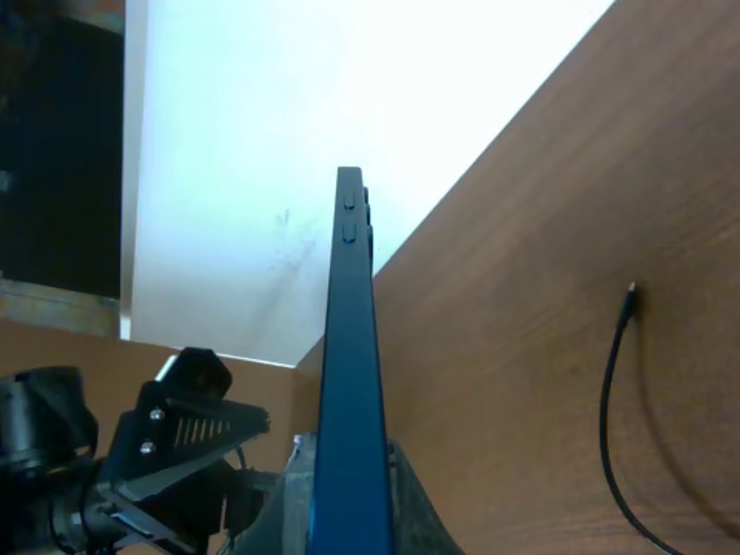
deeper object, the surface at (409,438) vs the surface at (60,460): surface at (409,438)
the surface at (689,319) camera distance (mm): 297
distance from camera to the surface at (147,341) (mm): 1045
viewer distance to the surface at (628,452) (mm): 313
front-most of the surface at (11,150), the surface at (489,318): surface at (489,318)
